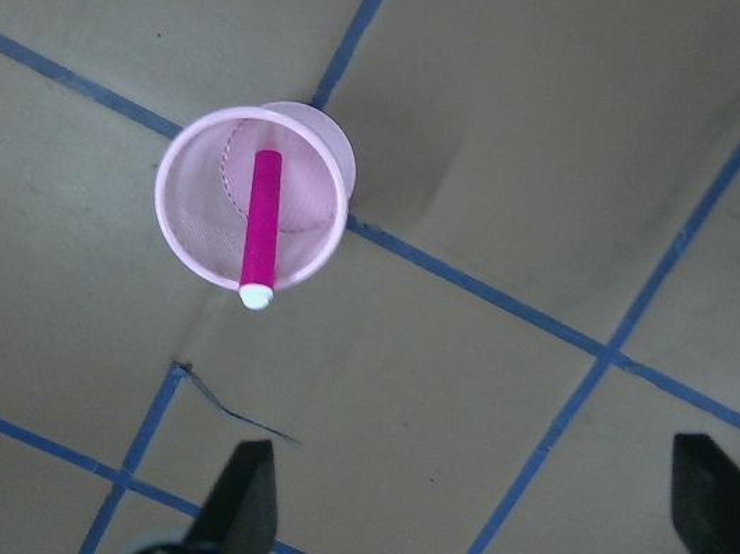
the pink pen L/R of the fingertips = left
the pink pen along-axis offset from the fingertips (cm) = 15
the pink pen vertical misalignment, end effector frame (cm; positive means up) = 3
